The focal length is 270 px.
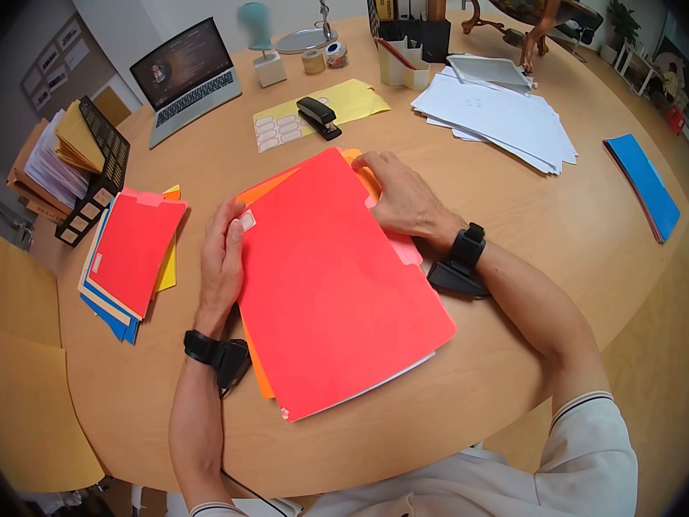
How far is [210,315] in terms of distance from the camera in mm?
301

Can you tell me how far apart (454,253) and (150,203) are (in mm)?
576

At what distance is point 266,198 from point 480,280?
316 mm

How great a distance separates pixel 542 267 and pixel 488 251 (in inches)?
5.52

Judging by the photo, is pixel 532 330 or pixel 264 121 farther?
pixel 264 121

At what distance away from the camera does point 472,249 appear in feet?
0.921

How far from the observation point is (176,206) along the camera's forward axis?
424 millimetres

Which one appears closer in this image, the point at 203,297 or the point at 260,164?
the point at 203,297

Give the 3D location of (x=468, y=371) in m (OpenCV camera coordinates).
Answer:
(0.154, 0.141, 0.282)

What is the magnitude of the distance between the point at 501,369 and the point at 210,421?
0.386m

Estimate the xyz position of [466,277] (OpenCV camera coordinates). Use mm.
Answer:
(150, 23, 302)

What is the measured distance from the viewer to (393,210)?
313 mm

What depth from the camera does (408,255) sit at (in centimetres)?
33.1

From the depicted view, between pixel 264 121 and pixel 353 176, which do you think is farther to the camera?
pixel 264 121

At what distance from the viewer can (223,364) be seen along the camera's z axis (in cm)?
30.3

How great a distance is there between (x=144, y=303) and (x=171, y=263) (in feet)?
0.296

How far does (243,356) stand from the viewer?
0.308 m

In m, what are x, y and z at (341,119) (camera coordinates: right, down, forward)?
(-0.007, -0.277, 0.478)

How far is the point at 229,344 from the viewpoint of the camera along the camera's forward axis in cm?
30.4

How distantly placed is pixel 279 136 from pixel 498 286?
458mm

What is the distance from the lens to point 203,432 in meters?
0.251
